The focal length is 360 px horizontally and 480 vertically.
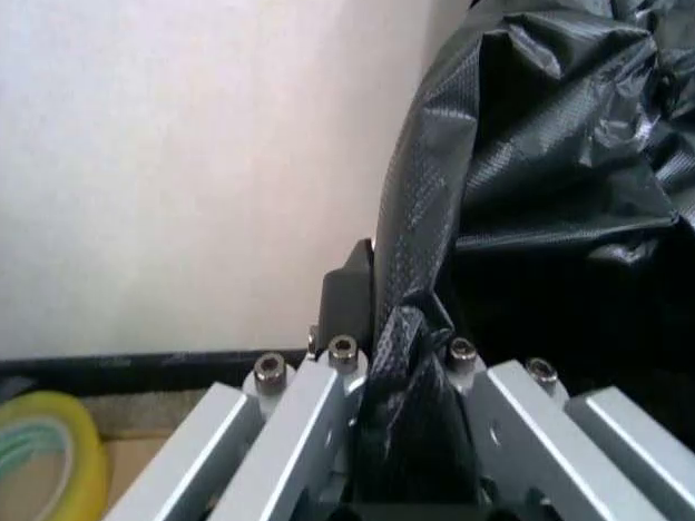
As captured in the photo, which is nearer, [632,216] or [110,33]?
[632,216]

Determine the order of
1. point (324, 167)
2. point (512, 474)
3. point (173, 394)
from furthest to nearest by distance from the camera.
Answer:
1. point (173, 394)
2. point (324, 167)
3. point (512, 474)

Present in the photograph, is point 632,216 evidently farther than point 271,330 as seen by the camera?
No

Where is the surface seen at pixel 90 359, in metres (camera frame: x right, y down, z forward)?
(-0.303, 0.087, 0.421)

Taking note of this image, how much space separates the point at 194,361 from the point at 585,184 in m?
0.449

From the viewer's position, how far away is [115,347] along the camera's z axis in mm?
423

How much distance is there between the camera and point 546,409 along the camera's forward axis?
0.232ft

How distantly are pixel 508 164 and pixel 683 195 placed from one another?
7.0cm

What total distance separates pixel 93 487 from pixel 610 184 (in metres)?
0.396

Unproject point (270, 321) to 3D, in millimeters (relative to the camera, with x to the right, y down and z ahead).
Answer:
(-97, 57, 450)

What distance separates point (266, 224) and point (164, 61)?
0.143 metres

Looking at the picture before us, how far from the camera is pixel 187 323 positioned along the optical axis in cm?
42.6

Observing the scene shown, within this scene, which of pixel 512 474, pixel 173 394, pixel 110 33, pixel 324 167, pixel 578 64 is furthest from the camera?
pixel 173 394

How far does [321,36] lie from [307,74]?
2.6cm

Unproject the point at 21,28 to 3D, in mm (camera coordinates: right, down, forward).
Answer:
(-230, -123, 253)

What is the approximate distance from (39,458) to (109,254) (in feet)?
0.472

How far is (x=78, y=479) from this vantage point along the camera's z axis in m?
0.290

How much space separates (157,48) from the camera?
274 mm

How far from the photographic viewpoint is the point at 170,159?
0.321 meters

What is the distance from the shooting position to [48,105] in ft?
0.912

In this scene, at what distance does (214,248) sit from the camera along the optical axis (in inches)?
14.95

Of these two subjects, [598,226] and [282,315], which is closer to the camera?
[598,226]

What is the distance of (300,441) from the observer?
67 mm
